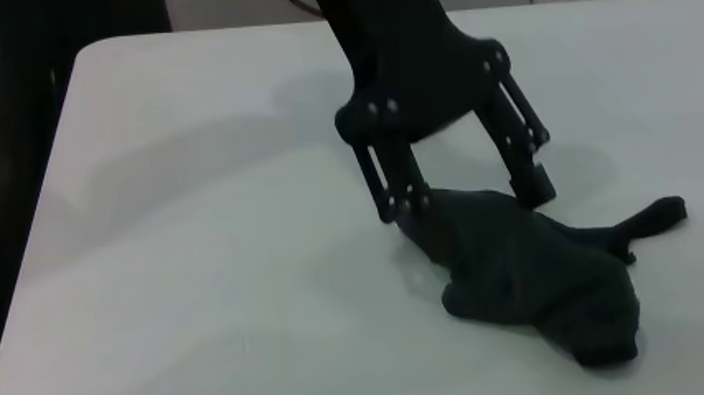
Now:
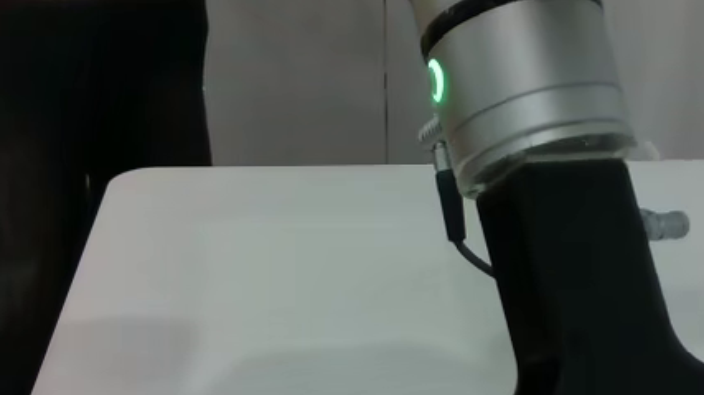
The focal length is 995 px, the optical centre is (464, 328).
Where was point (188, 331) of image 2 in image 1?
[165, 194]
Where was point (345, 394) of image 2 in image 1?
[324, 241]
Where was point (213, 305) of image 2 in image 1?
[187, 167]
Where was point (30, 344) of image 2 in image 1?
[15, 244]
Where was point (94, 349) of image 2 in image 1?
[74, 216]
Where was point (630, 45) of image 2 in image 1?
out of view
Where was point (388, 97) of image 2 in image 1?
out of view
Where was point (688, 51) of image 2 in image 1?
out of view
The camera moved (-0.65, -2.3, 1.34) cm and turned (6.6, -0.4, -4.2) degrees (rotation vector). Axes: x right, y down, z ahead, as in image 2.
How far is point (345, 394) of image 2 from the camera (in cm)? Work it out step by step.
Match in image 1: (324, 241)
Lens distortion: small
Corrected for the turn = (324, 241) rotated by (-6.6, 0.4, 4.2) degrees = (334, 346)
Shift in y = 346 − 394 = -48 px
Pixels from centre = 346 − 328 = 18 px
Depth = (focal length × move down − pixels from centre × move ahead) ÷ shift = (995 × (-2.3) − 18 × 1.34) ÷ (-48) = (-2288.5 − 24.12) ÷ (-48) = -2312.62 ÷ (-48) = 48.2 cm
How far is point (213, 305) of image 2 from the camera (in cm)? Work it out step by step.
Match in image 1: (187, 167)
Lens distortion: small
Corrected for the turn = (187, 167) rotated by (-6.6, 0.4, 4.2) degrees = (206, 264)
Shift in y = 264 − 305 = -41 px
Pixels from centre = 264 − 328 = -64 px
Depth = (focal length × move down − pixels from centre × move ahead) ÷ shift = (995 × (-2.3) − (-64) × 1.34) ÷ (-41) = (-2288.5 − (-85.76)) ÷ (-41) = -2202.74 ÷ (-41) = 53.7 cm
